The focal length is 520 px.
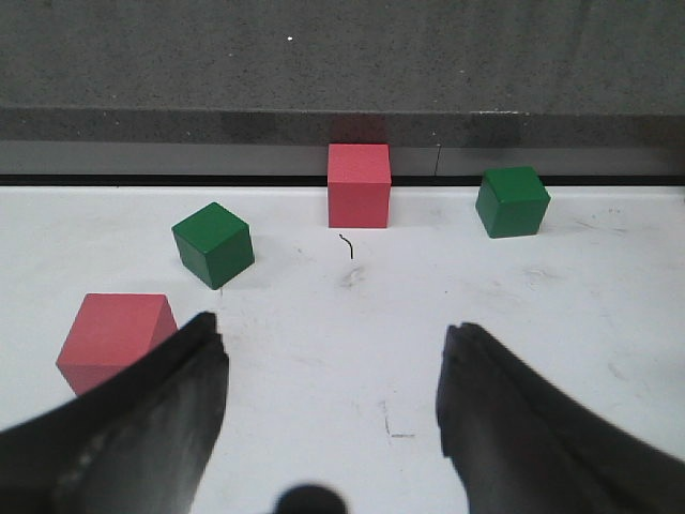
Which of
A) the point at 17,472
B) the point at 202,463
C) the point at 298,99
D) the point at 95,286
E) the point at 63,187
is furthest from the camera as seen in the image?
the point at 63,187

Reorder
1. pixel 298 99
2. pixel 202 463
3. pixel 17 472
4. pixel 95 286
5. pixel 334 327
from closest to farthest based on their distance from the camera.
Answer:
pixel 17 472 → pixel 202 463 → pixel 334 327 → pixel 95 286 → pixel 298 99

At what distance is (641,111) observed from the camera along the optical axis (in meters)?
0.509

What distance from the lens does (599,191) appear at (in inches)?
22.46

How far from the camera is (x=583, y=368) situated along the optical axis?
419mm

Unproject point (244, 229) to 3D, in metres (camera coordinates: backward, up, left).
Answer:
(-0.459, 0.003, 0.087)

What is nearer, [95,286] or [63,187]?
[95,286]

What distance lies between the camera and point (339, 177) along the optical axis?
48.9 centimetres

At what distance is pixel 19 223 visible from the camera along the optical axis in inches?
20.84

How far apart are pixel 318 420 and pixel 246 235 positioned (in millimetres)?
171

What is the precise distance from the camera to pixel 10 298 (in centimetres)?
46.2

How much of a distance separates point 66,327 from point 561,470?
45.5 cm

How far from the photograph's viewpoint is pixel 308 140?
0.529 meters

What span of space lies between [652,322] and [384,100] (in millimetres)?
312

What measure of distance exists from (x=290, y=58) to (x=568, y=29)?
1.112 feet

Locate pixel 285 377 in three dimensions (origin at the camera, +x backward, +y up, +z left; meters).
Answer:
(-0.410, -0.112, 0.045)

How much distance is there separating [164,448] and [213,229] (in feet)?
1.252

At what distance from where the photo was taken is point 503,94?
529 millimetres

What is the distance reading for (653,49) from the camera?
23.68 inches

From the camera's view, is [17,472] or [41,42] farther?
[41,42]

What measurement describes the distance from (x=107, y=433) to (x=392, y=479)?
1.066 feet

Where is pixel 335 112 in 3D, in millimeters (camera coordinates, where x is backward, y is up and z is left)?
(-506, 116, 8)

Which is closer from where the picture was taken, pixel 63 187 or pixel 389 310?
pixel 389 310
